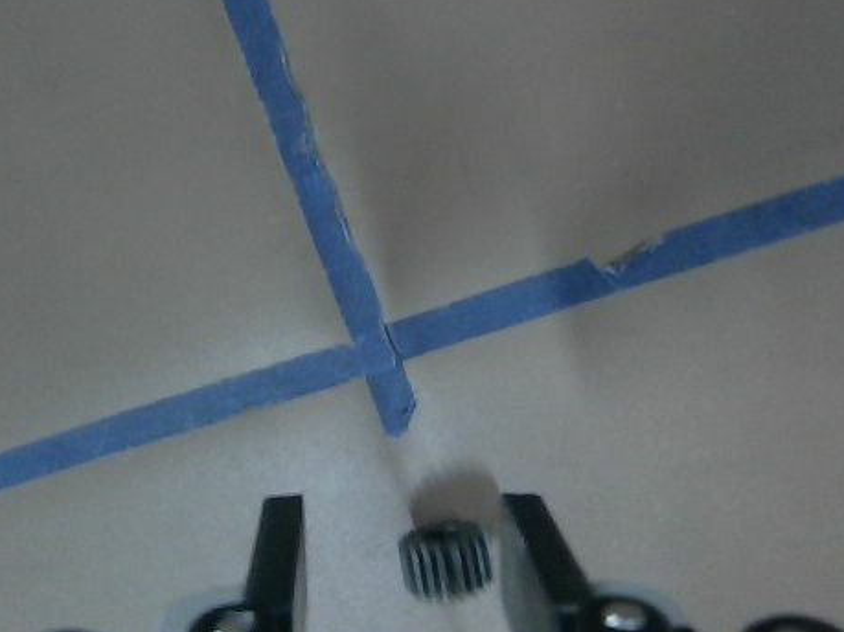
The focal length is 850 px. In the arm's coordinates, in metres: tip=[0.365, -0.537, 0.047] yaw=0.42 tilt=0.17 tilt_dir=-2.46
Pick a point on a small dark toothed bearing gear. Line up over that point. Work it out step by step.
Small dark toothed bearing gear: at (442, 555)
Spot straight below the gripper: (422, 448)
Error right in the picture ≈ 0.005 m
Error up in the picture ≈ -0.025 m
Picture right, in the arm's axes = (cos(yaw), sin(yaw)) = (cos(0.42), sin(0.42)) = (0.913, 0.408)
Picture up, in the arm's axes = (-sin(yaw), cos(yaw)) = (-0.408, 0.913)
Move = error right · picture right + error up · picture up = 0.005 · (0.913, 0.408) + (-0.025) · (-0.408, 0.913) = (0.015, -0.021) m
Target = tip + move = (0.365, -0.537) + (0.015, -0.021) = (0.380, -0.558) m
Length of the move = √(0.015² + (-0.021)²) = 0.026 m
Lined up before the move (within 0.02 m)? 0.026 ≥ 0.02, so no
